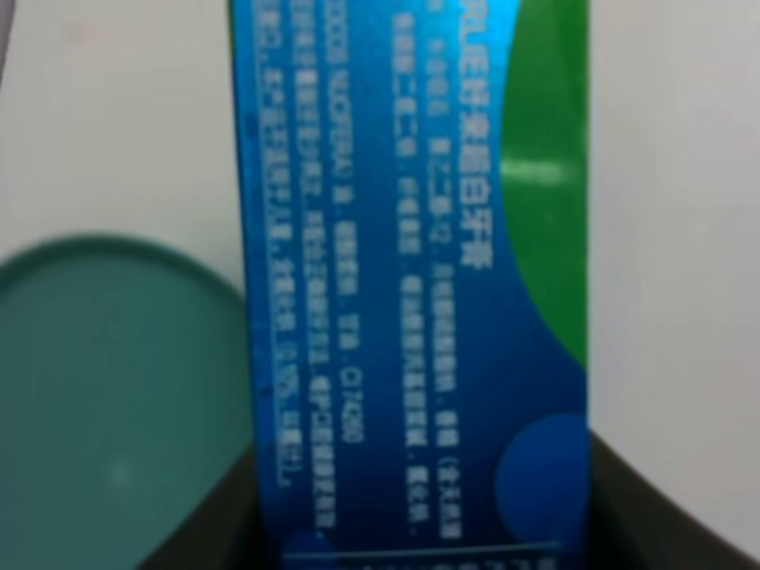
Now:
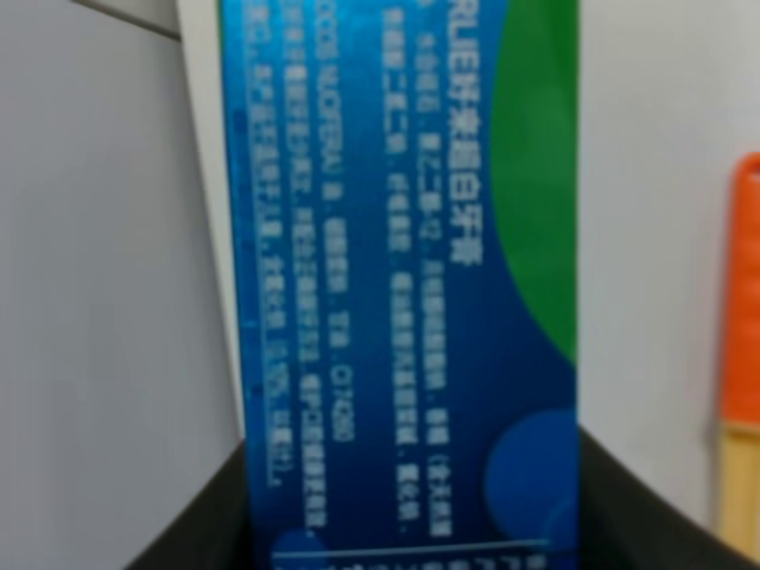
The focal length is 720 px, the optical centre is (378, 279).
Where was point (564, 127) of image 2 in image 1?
moved
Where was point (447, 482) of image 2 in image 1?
moved
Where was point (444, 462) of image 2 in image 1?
moved
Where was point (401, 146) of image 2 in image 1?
moved
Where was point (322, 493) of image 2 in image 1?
moved
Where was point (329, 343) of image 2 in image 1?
moved
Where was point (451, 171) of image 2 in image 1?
moved
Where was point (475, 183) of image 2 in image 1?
moved
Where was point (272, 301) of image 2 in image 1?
moved
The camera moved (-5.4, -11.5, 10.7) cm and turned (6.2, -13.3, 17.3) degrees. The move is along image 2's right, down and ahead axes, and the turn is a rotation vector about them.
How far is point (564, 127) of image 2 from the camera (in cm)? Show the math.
In image 1: it moved, so can't triangulate
Depth by eye ≈ 8.0 cm
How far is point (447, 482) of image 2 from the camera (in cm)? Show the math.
In image 1: it moved, so can't triangulate
Depth by eye ≈ 8.4 cm
